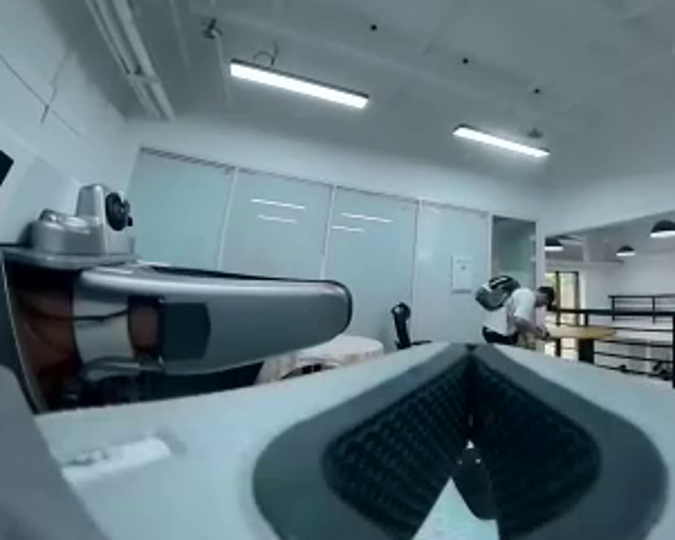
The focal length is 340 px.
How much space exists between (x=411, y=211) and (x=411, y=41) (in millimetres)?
1929

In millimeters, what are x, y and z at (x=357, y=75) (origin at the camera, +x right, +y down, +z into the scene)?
(99, -2102, 3392)

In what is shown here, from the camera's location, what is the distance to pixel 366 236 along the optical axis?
384.3 cm

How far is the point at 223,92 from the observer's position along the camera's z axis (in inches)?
138.44

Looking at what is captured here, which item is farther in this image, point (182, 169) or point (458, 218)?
point (458, 218)

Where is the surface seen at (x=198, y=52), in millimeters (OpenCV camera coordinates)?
(-1651, -2145, 3298)

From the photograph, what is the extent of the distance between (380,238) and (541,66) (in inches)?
103.49

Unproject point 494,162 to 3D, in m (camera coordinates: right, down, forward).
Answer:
(2.071, -1.424, 4.082)

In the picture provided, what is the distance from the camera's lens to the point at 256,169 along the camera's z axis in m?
3.62

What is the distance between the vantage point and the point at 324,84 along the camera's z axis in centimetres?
258.0

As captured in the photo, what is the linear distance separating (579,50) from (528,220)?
8.293 ft

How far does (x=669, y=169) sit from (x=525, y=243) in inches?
87.27

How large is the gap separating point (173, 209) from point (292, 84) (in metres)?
1.79

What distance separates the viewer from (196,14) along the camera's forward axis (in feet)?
9.39

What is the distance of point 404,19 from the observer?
2.49 meters

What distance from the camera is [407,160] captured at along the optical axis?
3.89 m

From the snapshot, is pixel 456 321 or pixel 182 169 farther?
pixel 456 321

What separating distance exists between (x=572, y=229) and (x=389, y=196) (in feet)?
8.52

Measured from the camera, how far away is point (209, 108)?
3.51m

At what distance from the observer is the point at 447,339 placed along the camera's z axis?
13.069 feet
